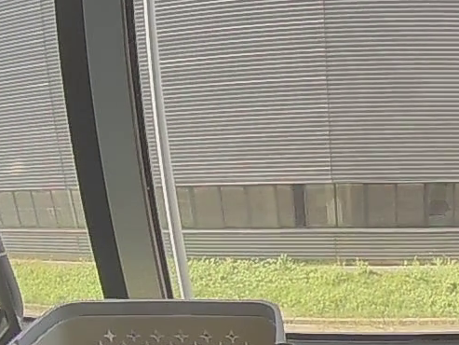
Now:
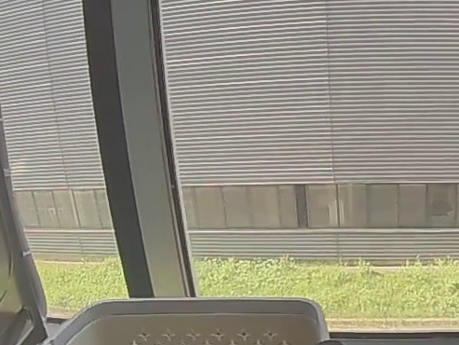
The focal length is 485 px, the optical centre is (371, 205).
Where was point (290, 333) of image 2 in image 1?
[250, 335]
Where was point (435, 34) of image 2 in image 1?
[406, 35]
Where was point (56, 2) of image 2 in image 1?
[34, 6]
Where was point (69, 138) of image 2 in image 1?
[48, 140]
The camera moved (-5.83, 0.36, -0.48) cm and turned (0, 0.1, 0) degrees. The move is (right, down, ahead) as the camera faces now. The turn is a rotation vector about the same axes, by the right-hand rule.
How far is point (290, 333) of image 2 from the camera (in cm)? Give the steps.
Match in image 1: (250, 335)
Lens distortion: small
Corrected for the turn = (250, 335) rotated by (0, -0.1, 0) degrees = (249, 335)
Shift in x = 249 − 290 = -41 px
Pixels from centre = 249 − 371 = -122 px
Depth = (focal length × move right − pixels from centre × move ahead) / shift = (485 × (-5.83) − (-122) × (-0.48)) / (-41) = (-2827.55 − 58.56) / (-41) = -2886.11 / (-41) = 70.4 cm
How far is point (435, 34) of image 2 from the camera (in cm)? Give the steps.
Match in image 1: (406, 35)
Lens distortion: too large to triangulate
Estimated depth ≈ 91.2 cm
